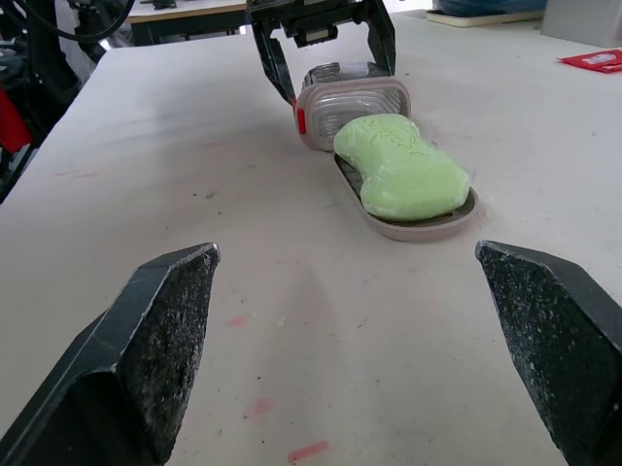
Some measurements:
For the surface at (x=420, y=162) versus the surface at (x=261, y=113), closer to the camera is the surface at (x=420, y=162).
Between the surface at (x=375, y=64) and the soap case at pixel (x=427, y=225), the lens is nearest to the soap case at pixel (x=427, y=225).
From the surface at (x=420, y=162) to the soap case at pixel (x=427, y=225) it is 3 centimeters.
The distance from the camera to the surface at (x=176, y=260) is 8 centimeters.
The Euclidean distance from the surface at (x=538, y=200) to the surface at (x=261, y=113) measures 23 centimeters.
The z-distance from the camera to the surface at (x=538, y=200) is 19 centimeters.
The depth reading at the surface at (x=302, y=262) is 16 centimeters.
